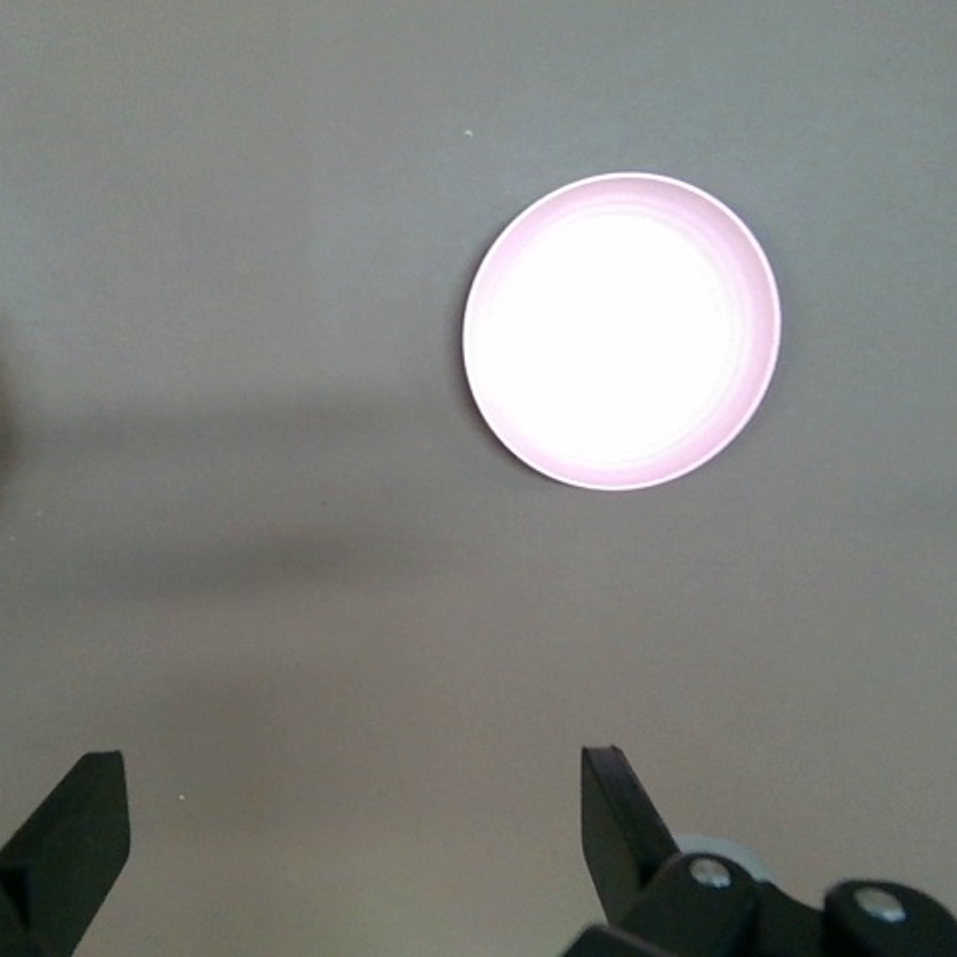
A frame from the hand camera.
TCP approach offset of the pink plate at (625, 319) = 34.6 centimetres.
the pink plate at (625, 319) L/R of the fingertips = Right.
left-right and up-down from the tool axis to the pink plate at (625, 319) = 15.5 centimetres right, 12.4 centimetres up.
